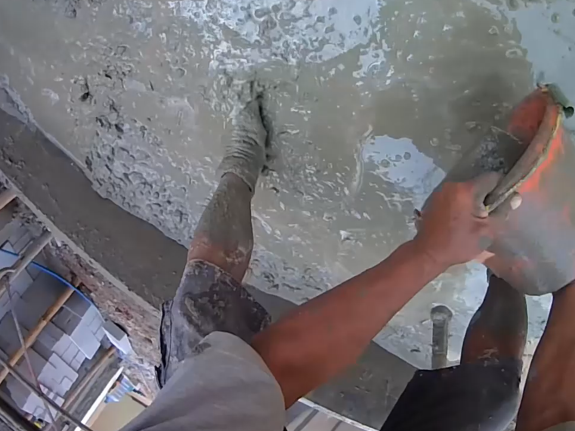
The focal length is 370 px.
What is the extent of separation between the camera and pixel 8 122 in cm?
81.4

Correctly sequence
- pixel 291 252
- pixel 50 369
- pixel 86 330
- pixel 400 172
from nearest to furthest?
1. pixel 400 172
2. pixel 291 252
3. pixel 50 369
4. pixel 86 330

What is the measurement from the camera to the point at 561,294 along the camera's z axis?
0.39 m

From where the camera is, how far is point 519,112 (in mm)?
473

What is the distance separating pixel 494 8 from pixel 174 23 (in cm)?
54.7

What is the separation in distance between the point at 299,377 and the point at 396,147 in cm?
47.6

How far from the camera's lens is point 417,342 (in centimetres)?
100.2

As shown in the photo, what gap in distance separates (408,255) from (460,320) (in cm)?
66.6

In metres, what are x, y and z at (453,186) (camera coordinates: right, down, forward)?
(0.163, -0.026, 0.337)

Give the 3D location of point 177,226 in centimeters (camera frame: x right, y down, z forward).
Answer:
(-28.9, 3.4, 94.5)

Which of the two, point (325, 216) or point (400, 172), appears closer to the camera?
point (400, 172)

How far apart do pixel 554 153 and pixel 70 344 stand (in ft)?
8.94

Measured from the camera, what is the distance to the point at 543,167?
0.32m

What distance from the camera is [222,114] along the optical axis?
0.69 metres

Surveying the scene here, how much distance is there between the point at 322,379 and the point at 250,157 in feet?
1.54

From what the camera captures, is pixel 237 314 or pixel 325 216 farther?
pixel 325 216

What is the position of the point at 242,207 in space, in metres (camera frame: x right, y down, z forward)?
(-0.080, -0.015, 0.660)

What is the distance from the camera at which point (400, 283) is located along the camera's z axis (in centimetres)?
33.5

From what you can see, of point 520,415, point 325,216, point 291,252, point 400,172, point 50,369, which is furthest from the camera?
point 50,369

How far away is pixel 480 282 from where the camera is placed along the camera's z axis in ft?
2.51

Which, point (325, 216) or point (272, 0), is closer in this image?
point (272, 0)

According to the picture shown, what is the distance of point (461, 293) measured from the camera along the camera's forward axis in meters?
0.82

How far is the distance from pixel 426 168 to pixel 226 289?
422 mm
